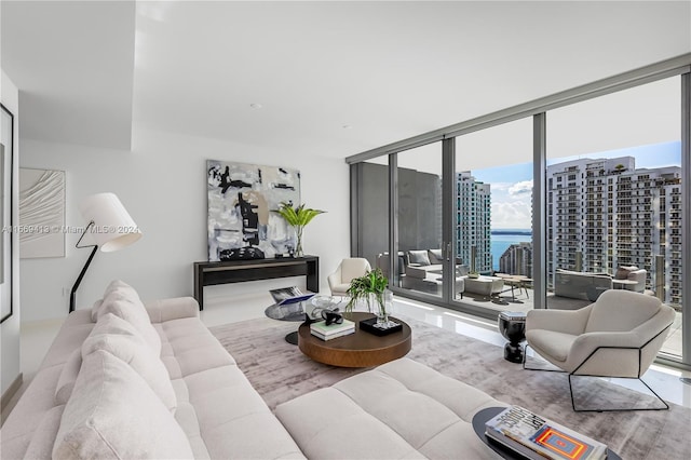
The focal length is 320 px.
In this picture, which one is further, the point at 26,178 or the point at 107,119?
the point at 26,178

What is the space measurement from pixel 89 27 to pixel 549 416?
3.65m

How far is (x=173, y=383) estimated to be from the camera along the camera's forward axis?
5.83ft

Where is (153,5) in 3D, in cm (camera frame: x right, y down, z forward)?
(-125, -146, 211)

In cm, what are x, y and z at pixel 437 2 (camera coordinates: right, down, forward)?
(61, -149, 212)

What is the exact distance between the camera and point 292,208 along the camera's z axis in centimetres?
589

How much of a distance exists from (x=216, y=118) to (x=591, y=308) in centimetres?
468

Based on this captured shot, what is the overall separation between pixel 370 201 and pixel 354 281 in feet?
12.4

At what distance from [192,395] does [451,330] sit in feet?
9.81

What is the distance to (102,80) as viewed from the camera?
2.47 meters

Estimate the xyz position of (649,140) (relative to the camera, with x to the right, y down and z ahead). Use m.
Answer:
(3.04, -0.89, 3.23)

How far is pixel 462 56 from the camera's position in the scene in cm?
275

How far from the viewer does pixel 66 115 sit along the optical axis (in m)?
3.16

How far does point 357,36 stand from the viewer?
2475 millimetres

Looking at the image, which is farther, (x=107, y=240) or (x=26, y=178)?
(x=26, y=178)

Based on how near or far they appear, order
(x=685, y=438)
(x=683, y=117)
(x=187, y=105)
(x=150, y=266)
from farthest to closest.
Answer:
(x=150, y=266), (x=187, y=105), (x=683, y=117), (x=685, y=438)

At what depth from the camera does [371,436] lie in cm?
135

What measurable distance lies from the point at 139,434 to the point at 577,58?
3.76m

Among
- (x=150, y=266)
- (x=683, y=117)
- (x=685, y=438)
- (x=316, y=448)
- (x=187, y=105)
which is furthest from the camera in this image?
(x=150, y=266)

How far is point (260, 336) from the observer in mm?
3617

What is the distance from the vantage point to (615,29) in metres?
2.39

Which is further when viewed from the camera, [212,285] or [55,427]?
[212,285]

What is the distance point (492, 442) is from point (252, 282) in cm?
493
